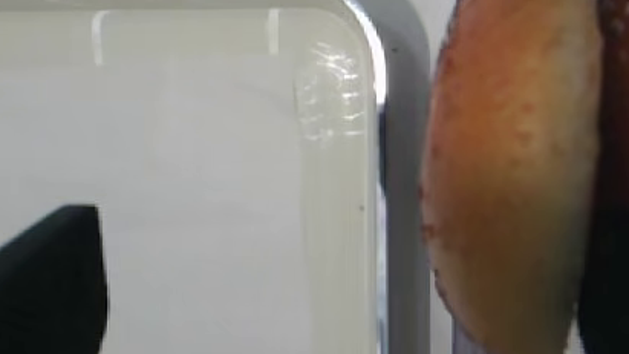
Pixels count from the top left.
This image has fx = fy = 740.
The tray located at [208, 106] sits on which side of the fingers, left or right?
Left.
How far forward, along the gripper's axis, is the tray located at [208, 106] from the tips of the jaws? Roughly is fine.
Roughly 5 in.
